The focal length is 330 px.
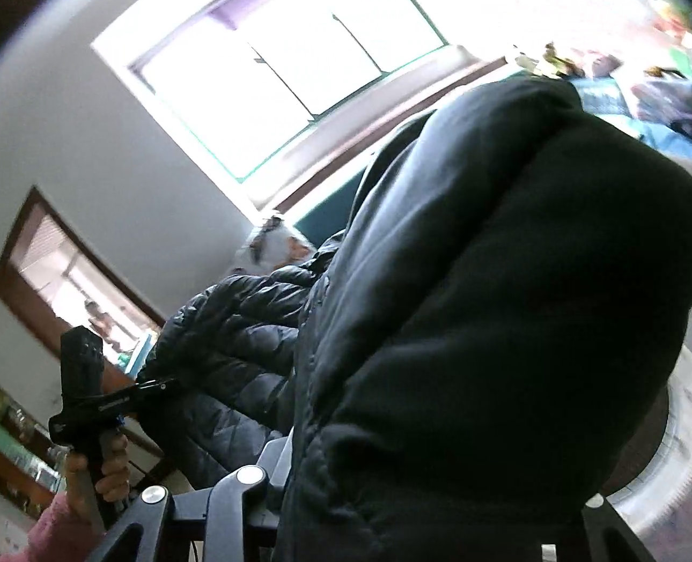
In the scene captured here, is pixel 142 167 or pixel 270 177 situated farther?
pixel 270 177

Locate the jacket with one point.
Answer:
(504,303)

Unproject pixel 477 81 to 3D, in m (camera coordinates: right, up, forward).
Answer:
(0.945, 1.562, 2.049)

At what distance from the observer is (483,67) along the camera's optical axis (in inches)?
80.22

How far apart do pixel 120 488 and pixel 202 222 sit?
76.99 inches

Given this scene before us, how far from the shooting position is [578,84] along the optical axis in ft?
4.582

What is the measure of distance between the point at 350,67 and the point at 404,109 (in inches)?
29.73

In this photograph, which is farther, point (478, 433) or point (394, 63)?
point (394, 63)

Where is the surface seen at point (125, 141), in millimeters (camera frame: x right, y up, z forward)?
(-1412, 939, 1635)

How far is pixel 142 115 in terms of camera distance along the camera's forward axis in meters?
1.620

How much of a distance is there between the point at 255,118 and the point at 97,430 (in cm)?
261.4

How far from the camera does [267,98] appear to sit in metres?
2.356

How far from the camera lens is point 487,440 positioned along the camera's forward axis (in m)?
0.066

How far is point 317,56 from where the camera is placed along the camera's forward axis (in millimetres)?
2310

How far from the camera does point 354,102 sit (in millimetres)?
2380

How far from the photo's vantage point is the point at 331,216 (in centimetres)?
196.1

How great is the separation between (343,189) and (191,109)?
1.529m
